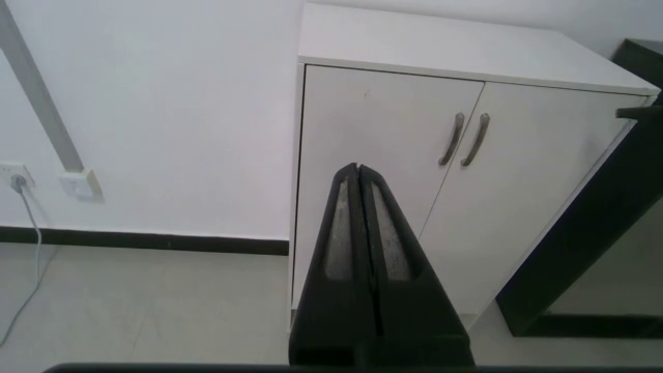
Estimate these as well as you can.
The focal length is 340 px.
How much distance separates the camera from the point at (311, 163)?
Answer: Roughly 52.1 cm
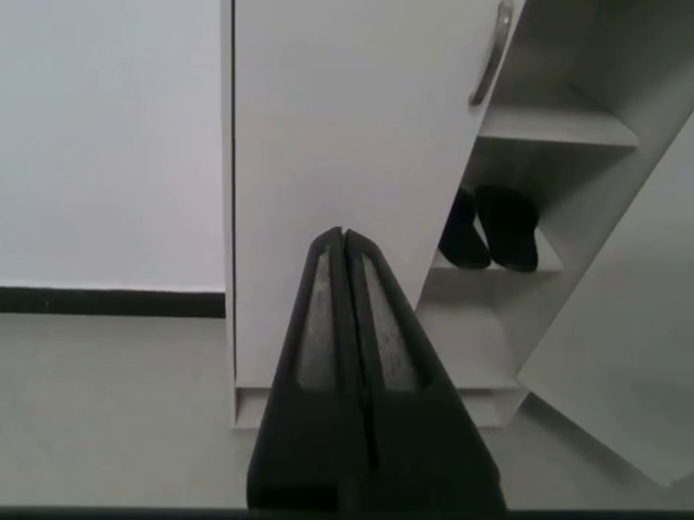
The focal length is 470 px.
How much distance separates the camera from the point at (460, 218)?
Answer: Roughly 77.4 cm
